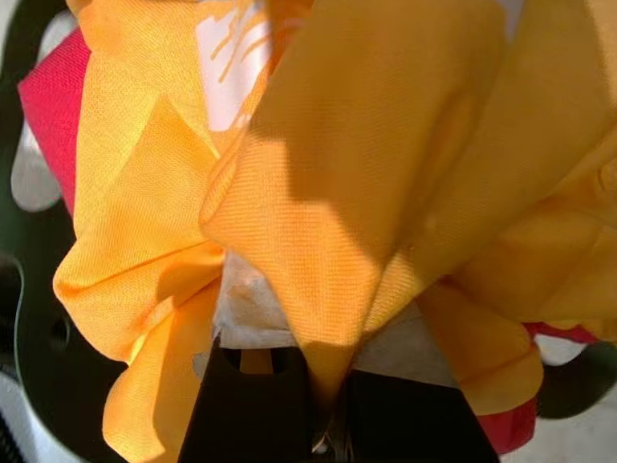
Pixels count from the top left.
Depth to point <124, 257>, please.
0.117 m
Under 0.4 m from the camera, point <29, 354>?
Yes
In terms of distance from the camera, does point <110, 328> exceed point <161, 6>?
Yes
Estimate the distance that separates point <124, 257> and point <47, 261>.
0.201 m
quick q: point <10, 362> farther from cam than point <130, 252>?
Yes
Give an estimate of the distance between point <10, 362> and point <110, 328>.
0.292 m
